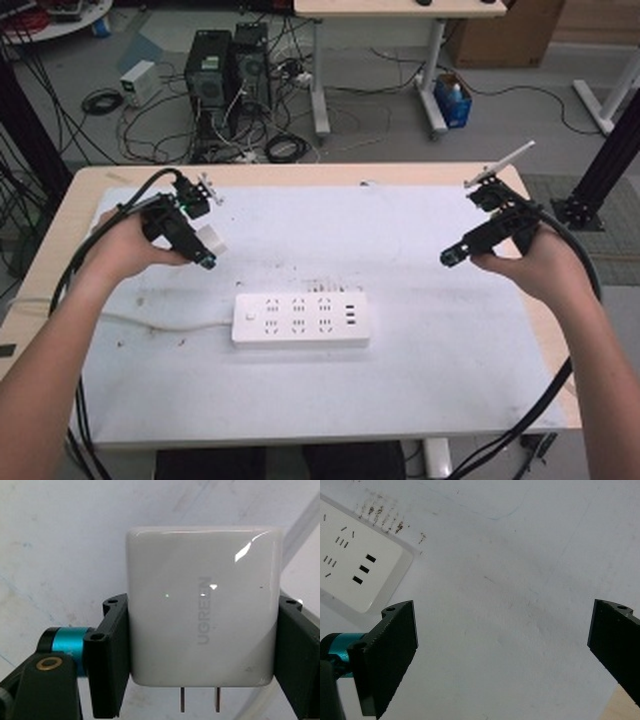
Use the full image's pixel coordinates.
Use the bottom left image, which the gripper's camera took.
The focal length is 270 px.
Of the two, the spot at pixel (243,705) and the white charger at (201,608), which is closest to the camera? the white charger at (201,608)
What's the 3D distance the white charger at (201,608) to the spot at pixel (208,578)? 10 mm
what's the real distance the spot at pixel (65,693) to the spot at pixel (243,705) 177 mm
